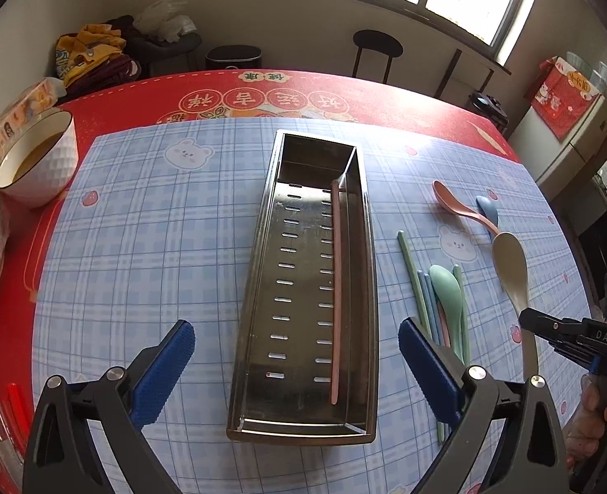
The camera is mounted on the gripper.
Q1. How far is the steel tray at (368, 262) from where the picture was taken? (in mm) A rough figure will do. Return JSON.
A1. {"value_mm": 195}

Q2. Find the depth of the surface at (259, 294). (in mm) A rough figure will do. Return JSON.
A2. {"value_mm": 207}

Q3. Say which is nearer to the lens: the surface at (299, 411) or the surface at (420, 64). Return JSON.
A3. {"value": "surface at (299, 411)"}

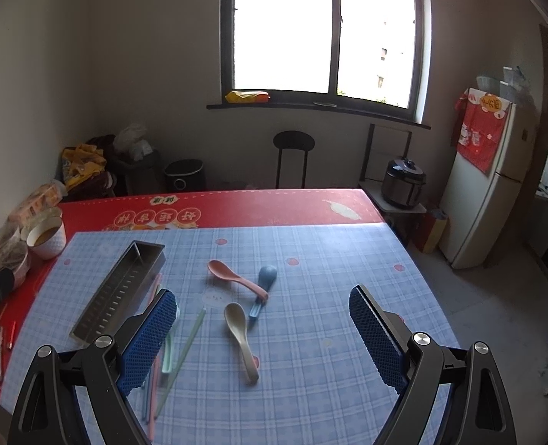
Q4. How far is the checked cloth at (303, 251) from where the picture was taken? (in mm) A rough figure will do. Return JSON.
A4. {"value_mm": 561}

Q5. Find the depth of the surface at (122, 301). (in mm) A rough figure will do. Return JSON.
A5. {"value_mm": 401}

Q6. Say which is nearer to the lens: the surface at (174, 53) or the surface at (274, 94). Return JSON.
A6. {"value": "surface at (174, 53)"}

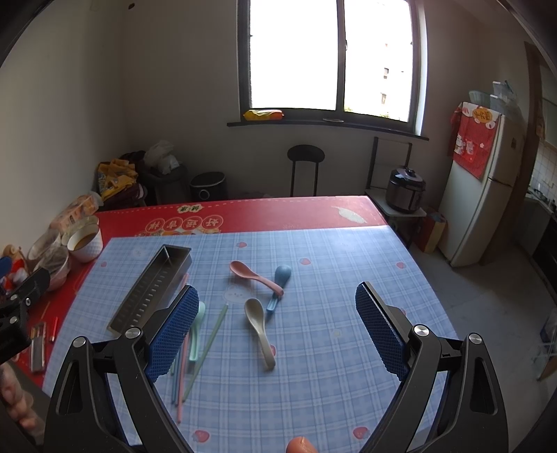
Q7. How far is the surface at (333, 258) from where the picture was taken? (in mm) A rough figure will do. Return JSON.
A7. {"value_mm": 549}

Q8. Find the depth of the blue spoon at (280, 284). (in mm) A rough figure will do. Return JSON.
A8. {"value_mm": 471}

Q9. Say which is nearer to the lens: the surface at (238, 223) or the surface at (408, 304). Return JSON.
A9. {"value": "surface at (408, 304)"}

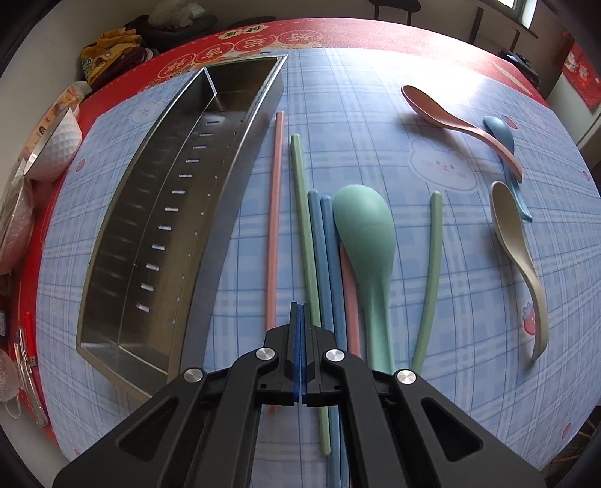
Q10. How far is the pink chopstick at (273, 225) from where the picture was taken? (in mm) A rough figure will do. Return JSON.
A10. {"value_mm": 146}

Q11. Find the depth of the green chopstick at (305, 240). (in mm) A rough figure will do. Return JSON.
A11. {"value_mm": 142}

